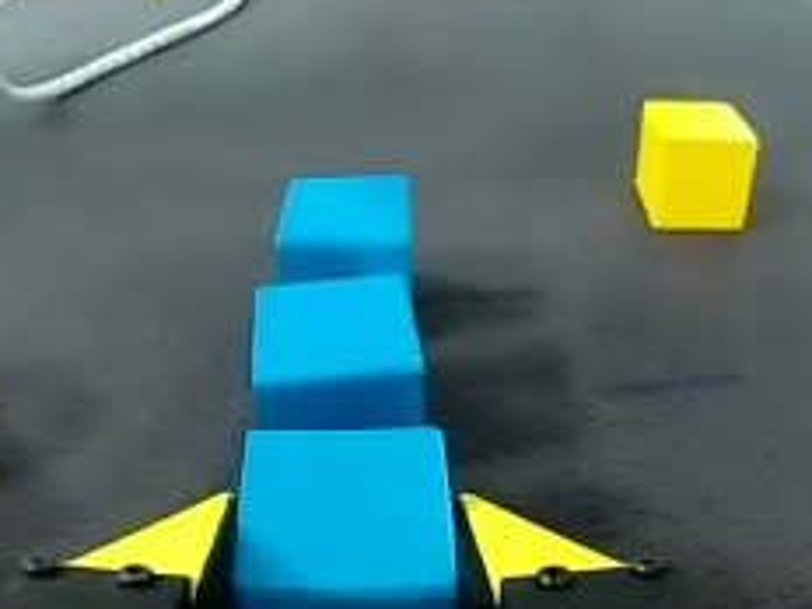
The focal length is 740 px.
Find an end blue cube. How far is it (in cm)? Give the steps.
Location: (344, 225)
Edge pixels: (278, 229), (411, 229)
Apparent span = 411 - 278 = 133 px
Real span ~ 3.0 cm
Depth = focal length * real span / apparent span = 740 * 3.0 / 133 = 16.7 cm
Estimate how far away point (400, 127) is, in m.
0.280
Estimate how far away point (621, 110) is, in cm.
28.3
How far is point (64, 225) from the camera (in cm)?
23.4
